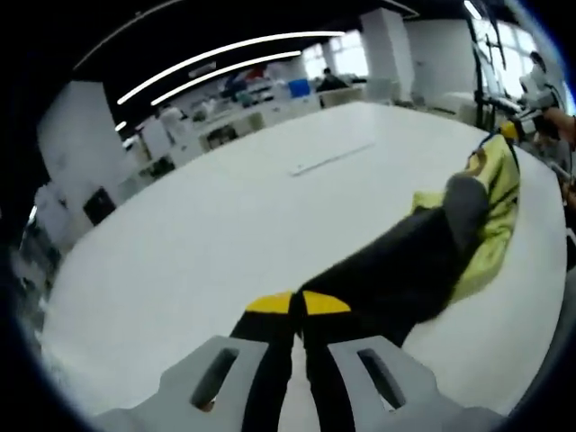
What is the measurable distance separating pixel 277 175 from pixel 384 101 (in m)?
2.480

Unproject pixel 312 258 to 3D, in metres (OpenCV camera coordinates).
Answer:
(0.021, 0.058, 0.229)

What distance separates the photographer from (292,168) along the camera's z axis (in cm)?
44.1

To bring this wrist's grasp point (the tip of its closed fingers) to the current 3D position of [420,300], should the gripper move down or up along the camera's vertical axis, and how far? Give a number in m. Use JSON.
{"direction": "down", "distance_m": 0.022}

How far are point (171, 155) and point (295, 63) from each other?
5.499 m

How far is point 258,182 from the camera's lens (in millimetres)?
431

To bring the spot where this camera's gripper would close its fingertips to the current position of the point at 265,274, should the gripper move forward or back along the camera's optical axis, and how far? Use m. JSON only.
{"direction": "forward", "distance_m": 0.103}

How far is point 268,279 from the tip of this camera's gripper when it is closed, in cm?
10.6

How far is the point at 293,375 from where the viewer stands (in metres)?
0.124

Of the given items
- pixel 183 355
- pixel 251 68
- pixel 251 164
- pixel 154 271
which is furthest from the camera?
pixel 251 68

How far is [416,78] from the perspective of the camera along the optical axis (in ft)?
9.342

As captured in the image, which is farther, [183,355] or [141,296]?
[141,296]

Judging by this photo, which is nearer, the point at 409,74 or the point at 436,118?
the point at 436,118

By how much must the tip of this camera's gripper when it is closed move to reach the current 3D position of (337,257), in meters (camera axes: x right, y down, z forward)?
(0.053, 0.005, 0.096)

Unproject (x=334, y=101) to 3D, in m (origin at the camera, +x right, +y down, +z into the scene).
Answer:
(0.709, -1.998, 3.011)

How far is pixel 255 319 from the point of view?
0.266 feet

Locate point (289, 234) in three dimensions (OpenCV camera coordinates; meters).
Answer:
(-0.008, 0.033, 0.273)

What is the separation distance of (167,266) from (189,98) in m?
6.254

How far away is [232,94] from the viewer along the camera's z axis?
4828 mm

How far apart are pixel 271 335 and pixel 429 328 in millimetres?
157

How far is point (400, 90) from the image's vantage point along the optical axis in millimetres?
2865

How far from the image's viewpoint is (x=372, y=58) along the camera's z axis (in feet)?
10.159

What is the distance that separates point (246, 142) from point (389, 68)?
413.8 cm

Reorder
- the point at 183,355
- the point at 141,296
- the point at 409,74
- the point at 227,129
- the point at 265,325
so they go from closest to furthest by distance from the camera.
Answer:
the point at 265,325 → the point at 183,355 → the point at 141,296 → the point at 409,74 → the point at 227,129

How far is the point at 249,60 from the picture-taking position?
450.9 centimetres

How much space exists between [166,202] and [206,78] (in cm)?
602.1
